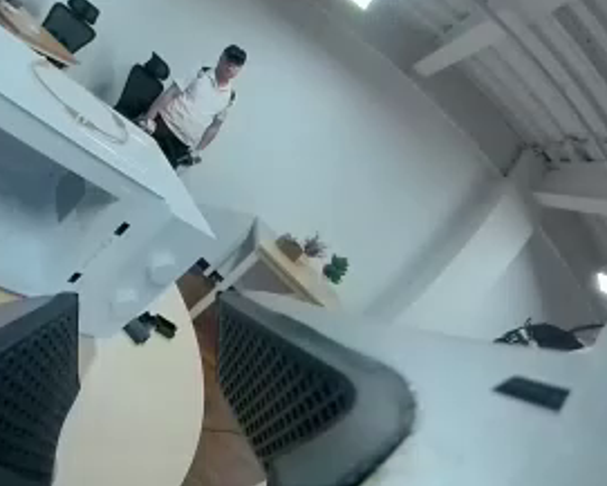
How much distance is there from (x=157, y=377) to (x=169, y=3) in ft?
10.394

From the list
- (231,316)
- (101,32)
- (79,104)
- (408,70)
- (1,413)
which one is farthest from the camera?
(408,70)

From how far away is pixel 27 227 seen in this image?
0.413 m

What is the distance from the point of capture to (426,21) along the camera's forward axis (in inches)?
107.94

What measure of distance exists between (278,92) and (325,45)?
62.1 cm

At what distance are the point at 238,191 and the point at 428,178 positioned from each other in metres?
1.779

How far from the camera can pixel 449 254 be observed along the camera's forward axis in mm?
3441

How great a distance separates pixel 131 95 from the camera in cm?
234.9

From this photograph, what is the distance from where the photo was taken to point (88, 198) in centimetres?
39.9

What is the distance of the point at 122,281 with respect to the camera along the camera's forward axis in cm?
40.9

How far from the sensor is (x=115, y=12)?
2.310 m

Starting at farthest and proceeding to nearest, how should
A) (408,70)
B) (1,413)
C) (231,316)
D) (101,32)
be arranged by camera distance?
(408,70)
(101,32)
(231,316)
(1,413)

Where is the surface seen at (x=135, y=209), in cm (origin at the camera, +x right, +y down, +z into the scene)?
(-20.0, -3.4, 38.4)

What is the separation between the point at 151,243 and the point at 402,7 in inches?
130.23

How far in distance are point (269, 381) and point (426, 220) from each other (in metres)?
3.568

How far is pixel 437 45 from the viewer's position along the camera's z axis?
9.513 ft

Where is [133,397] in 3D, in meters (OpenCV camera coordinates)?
(-0.230, 0.249, 0.479)

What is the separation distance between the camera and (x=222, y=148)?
2.895 m

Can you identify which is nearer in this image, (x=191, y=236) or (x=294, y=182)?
(x=191, y=236)

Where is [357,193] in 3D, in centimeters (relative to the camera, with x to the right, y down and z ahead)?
(49.1, -42.9, 326.2)

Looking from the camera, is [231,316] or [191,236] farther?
[191,236]

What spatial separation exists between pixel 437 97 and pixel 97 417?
3527 millimetres

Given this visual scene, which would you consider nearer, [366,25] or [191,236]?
[191,236]
